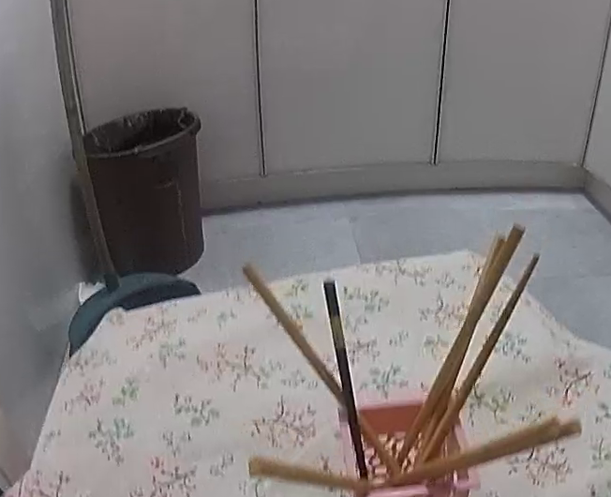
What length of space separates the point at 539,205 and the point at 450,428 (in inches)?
46.04

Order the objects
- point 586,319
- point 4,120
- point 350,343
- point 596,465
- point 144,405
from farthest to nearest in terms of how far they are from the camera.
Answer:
1. point 586,319
2. point 4,120
3. point 350,343
4. point 144,405
5. point 596,465

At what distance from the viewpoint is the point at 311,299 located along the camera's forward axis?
2.015ft

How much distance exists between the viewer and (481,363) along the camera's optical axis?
0.342 metres

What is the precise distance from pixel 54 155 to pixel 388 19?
28.60 inches

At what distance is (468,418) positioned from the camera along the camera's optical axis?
46.9cm

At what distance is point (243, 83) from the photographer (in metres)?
1.238

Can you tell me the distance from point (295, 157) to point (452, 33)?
0.451 meters

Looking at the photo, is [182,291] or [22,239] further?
[182,291]

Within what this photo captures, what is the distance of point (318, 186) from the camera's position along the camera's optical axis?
1.394 meters

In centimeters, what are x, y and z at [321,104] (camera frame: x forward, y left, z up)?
(128.3, -2.7, 32.6)

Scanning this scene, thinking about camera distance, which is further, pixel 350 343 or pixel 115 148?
pixel 115 148

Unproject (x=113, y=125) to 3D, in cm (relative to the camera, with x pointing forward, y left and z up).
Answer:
(119.3, 41.8, 28.1)

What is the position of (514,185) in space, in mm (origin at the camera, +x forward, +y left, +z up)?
(1428, -529, 179)

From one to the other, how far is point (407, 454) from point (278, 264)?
851 millimetres

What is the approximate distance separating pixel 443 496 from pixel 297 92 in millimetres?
1078

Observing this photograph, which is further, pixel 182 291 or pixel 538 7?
pixel 538 7

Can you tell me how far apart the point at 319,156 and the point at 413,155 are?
0.225 meters

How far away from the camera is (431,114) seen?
1.314m

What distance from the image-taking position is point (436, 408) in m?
0.356

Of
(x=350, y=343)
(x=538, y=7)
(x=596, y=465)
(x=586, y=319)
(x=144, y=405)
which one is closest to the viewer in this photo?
(x=596, y=465)

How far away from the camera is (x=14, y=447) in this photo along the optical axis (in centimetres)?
52.8

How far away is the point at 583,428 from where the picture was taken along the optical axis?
44.9 centimetres
